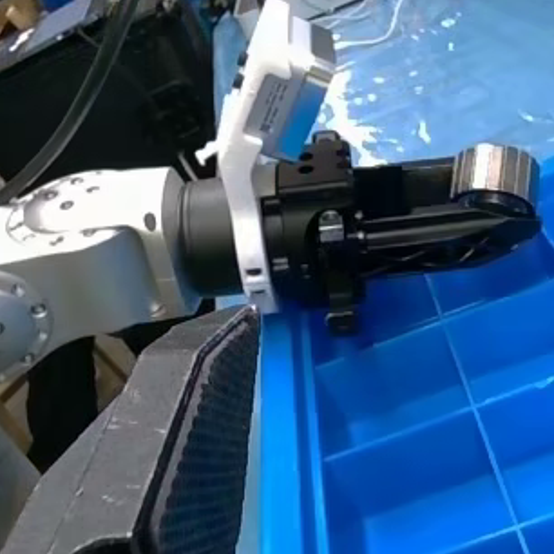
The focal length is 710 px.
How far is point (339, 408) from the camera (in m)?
0.279
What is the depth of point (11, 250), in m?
0.255
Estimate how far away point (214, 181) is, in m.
0.279
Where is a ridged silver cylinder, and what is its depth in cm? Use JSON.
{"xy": [495, 172], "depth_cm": 26.2}
